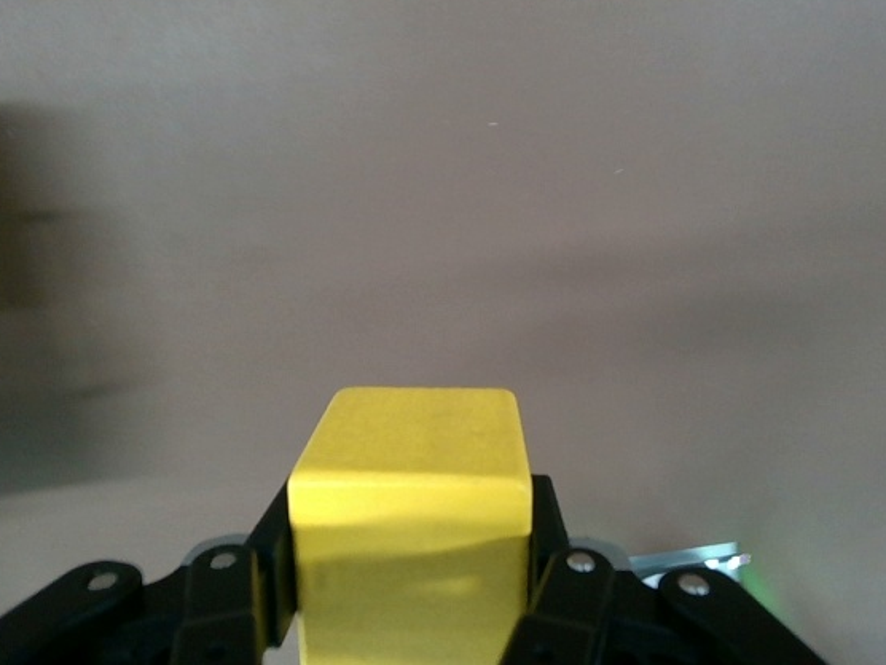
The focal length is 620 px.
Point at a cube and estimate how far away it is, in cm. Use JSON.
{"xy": [410, 514], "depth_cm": 12.8}
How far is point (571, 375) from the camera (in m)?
0.610
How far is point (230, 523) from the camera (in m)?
0.626
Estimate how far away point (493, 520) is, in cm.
12.8
